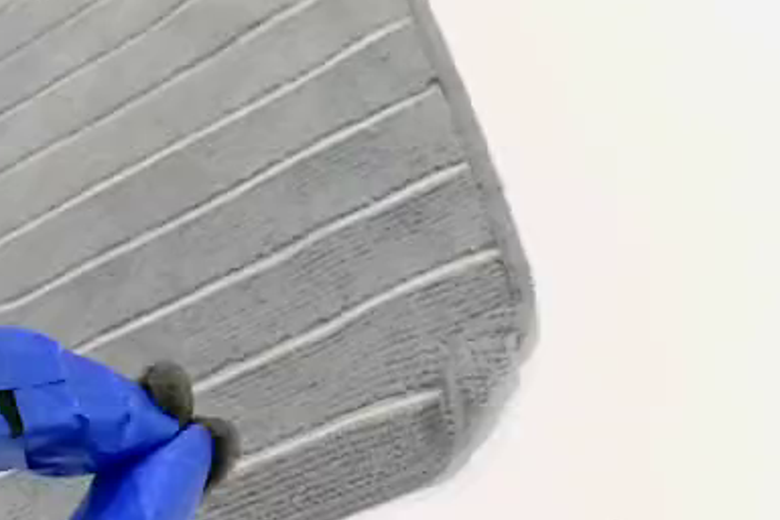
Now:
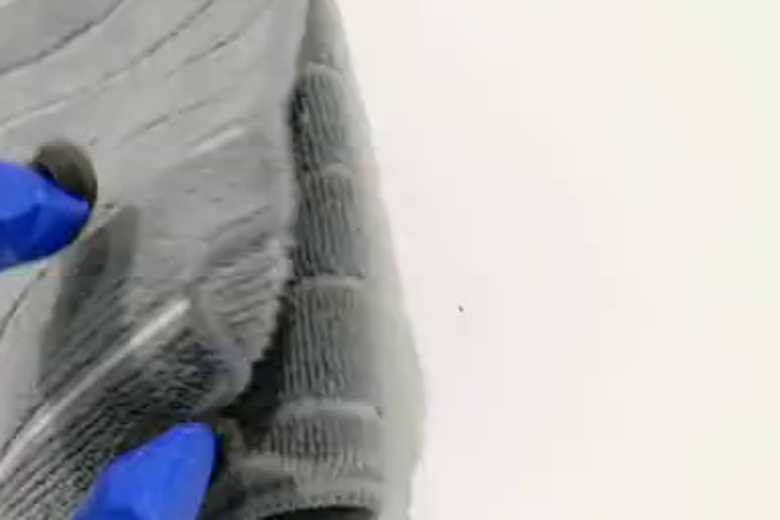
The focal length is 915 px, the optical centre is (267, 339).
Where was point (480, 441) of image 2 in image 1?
out of view
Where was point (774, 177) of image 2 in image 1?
[533, 387]
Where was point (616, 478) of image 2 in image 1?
out of view
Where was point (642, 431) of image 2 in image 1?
out of view
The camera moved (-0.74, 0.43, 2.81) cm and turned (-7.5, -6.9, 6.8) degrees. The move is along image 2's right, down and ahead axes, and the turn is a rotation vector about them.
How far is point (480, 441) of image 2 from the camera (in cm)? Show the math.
Match in image 1: out of view, so can't triangulate
Estimated depth: about 16.8 cm
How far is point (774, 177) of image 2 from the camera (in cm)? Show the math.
Match in image 1: (533, 387)
Lens distortion: small
With the camera's turn undone = (533, 387) rotated by (7.5, 6.9, -6.8) degrees = (656, 226)
Disparity in x = 656 - 774 = -118 px
Pixels from centre = 656 - 267 = 389 px
Depth = (focal length * move right - pixels from centre * move ahead) / disparity = (915 * (-0.74) - 389 * 2.81) / (-118) = (-677.1 - 1093.09) / (-118) = -1770.19 / (-118) = 15.0 cm
